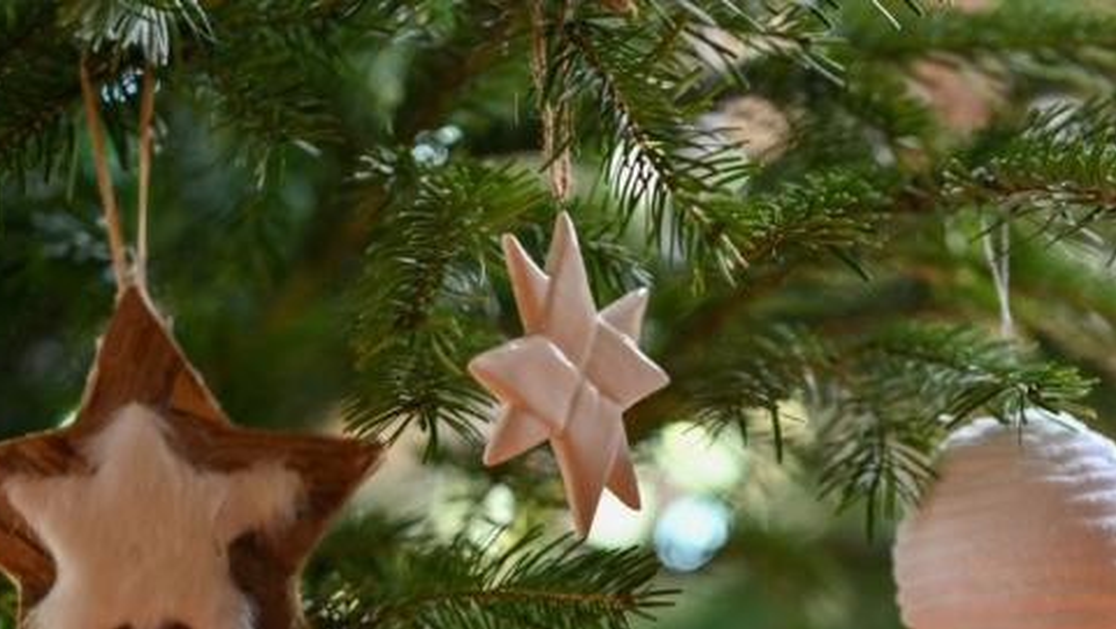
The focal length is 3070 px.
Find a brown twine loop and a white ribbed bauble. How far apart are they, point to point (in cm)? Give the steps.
Brown twine loop: at (105, 182), depth ≈ 67.9 cm
White ribbed bauble: at (1035, 562), depth ≈ 71.3 cm
Offset across the image ≈ 22.6 cm
Depth offset = 71.3 - 67.9 = 3.4 cm
Total distance = √(offset across the image² + depth offset²) = √(22.6² + 3.4²) = 22.9 cm
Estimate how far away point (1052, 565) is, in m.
0.711
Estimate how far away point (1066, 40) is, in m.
0.781
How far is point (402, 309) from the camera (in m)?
0.665
